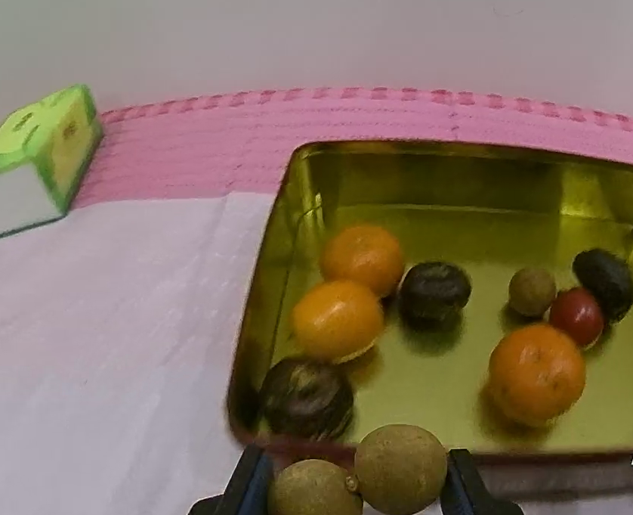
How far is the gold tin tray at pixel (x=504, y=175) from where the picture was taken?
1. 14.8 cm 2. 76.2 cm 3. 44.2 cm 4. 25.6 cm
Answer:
4
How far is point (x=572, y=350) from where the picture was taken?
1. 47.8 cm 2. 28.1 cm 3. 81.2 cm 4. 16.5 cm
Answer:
4
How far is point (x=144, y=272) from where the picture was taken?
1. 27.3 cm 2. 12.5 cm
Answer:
1
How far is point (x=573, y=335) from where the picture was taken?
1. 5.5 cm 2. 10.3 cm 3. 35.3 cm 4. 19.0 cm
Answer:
4
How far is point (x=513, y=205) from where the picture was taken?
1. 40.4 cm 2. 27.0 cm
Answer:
2
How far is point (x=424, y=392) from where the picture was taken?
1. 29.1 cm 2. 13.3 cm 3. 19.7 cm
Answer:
3
